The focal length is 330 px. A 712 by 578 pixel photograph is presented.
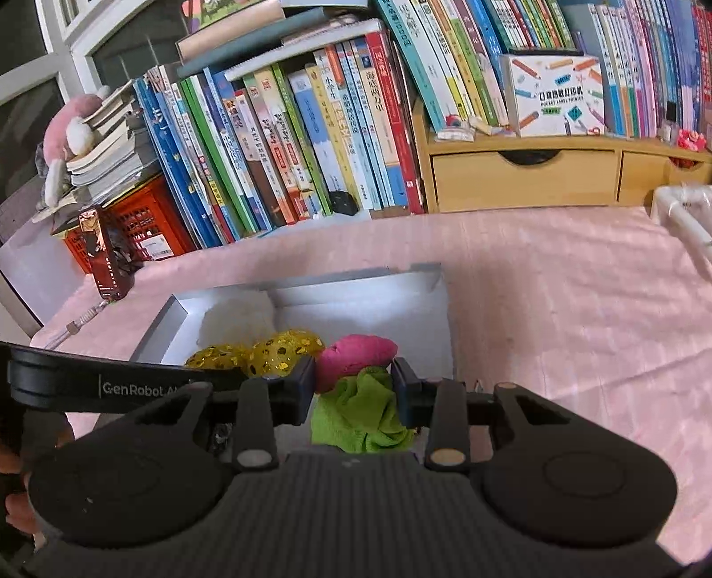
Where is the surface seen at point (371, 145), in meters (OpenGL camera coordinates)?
(0.025, 0.176, -0.399)

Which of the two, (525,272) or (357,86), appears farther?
(357,86)

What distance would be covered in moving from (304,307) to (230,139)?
0.264m

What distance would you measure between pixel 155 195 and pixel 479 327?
46.1cm

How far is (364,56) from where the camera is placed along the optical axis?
12.62 inches

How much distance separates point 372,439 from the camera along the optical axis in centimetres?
12.3

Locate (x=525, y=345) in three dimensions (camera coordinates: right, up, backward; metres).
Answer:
(0.132, -0.047, -0.225)

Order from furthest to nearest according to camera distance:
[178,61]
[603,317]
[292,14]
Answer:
[178,61] > [292,14] > [603,317]

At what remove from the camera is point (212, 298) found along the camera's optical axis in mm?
340

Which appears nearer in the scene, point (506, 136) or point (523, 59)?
point (523, 59)

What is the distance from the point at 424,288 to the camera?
0.286 m

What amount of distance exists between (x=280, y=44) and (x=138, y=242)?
0.402m

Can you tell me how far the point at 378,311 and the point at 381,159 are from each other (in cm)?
22.2

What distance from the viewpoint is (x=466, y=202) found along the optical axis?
36.7 cm

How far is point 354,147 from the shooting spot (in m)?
0.406

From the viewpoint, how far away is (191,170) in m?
0.417

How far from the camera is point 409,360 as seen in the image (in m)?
0.242

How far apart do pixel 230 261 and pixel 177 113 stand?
22.6cm

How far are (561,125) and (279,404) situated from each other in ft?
1.287

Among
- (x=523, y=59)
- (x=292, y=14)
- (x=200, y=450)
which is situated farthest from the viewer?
(x=292, y=14)

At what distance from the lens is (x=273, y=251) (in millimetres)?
433

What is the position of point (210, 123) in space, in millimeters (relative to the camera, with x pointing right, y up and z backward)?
(-194, 219, -389)

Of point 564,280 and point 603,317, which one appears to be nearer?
point 603,317
